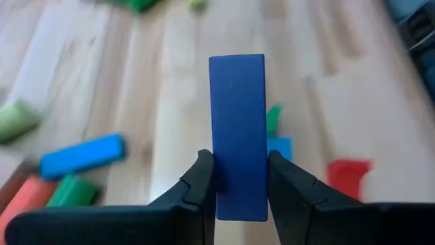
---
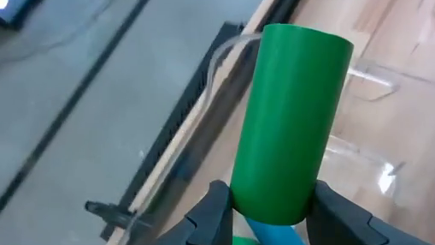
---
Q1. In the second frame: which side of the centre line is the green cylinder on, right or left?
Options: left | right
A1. right

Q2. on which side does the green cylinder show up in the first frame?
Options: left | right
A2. left

